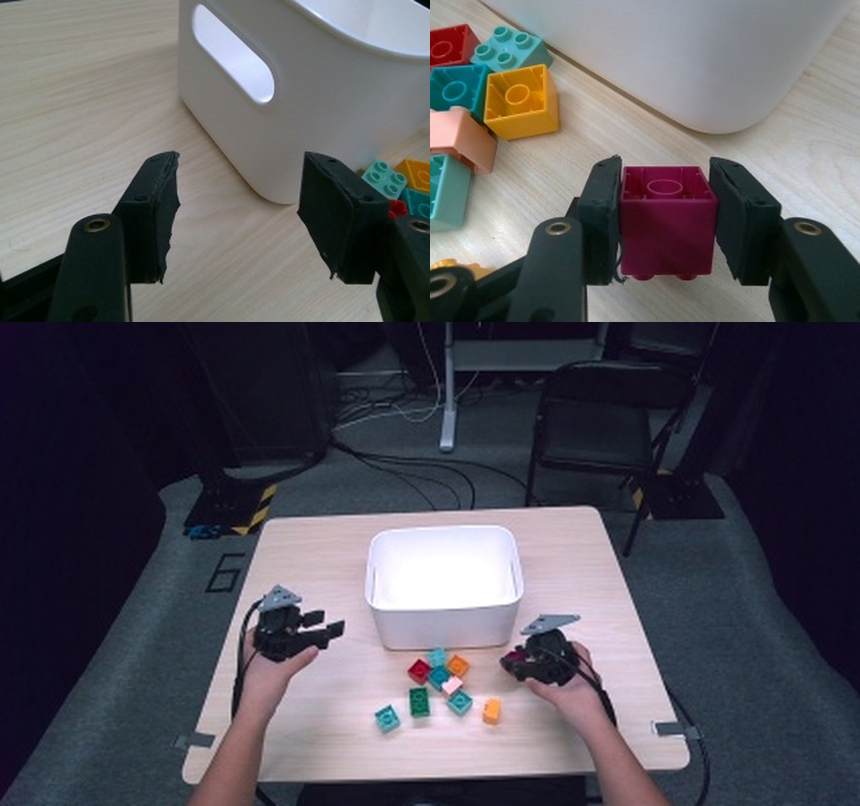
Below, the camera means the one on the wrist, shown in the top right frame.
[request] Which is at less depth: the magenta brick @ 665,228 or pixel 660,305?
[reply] The magenta brick @ 665,228
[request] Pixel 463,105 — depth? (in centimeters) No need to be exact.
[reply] 15 centimeters
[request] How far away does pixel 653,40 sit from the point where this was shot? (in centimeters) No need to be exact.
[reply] 11 centimeters
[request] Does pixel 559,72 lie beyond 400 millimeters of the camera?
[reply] Nope
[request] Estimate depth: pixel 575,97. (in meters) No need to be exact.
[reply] 0.17 meters
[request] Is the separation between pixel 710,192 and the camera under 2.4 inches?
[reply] Nope
